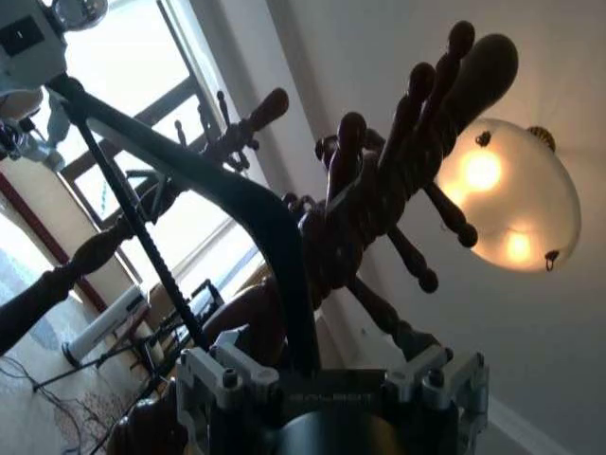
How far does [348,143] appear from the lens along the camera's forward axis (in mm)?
302

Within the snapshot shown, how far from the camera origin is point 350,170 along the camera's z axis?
32.2 centimetres

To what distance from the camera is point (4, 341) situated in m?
0.90

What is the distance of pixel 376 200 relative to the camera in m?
0.41

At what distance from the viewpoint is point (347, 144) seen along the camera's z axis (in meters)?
0.30

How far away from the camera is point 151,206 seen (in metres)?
1.01

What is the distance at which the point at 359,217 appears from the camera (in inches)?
15.80

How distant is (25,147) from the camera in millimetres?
1255
